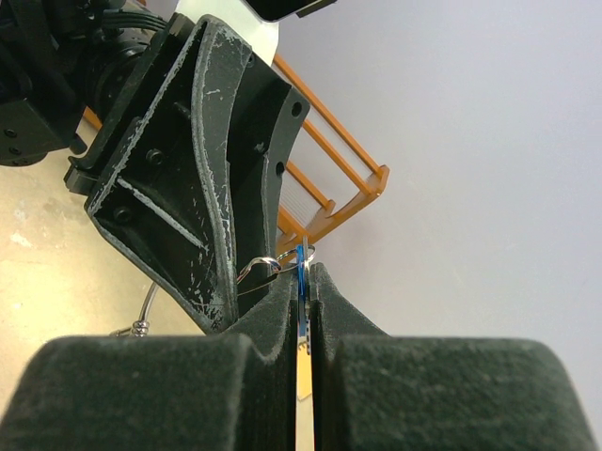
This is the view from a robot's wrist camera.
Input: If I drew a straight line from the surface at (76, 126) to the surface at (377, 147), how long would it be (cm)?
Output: Straight line: 55.6 cm.
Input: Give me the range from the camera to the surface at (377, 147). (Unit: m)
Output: 0.702 m from the camera.
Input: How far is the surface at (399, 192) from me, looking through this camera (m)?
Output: That's 0.687 m.
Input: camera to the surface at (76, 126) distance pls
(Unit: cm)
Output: About 23.1 cm from the camera.
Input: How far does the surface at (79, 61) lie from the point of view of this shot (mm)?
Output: Roughly 201 mm from the viewpoint.
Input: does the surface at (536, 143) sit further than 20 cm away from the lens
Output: yep
